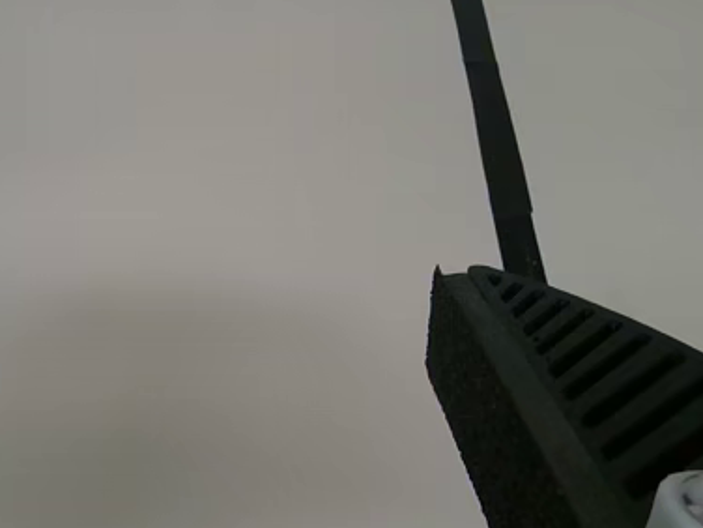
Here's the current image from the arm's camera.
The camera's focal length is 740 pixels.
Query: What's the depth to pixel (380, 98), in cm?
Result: 39.0 cm
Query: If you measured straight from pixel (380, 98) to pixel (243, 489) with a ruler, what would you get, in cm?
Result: 21.7 cm
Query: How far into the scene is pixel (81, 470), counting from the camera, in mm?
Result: 258 mm
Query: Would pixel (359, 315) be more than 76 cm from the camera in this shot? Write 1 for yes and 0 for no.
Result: 0
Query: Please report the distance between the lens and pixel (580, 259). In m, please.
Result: 0.347 m
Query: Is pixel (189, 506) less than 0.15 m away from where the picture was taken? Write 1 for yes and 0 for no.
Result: 0
